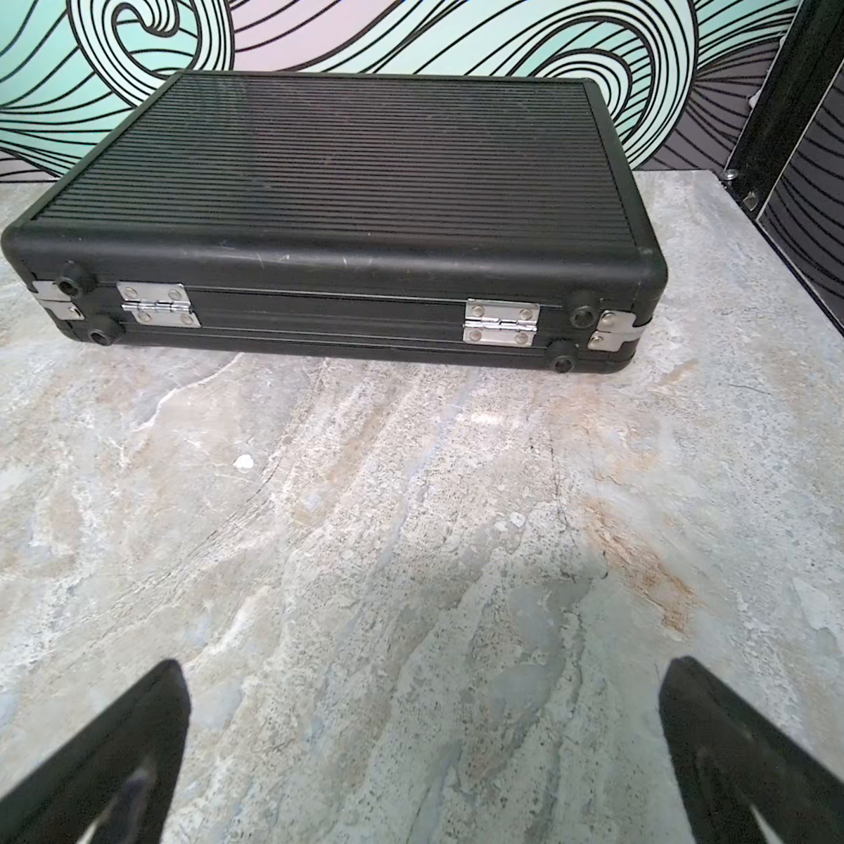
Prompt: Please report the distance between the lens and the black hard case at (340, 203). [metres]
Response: 0.227 metres

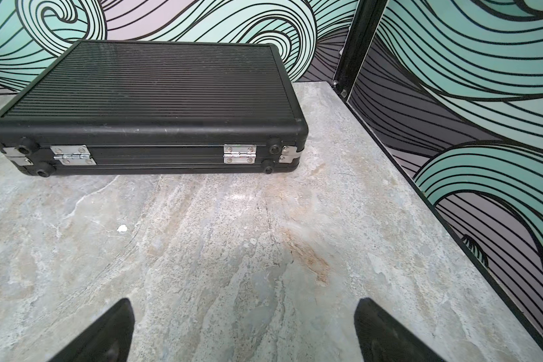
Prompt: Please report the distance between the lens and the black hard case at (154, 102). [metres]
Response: 0.227 metres

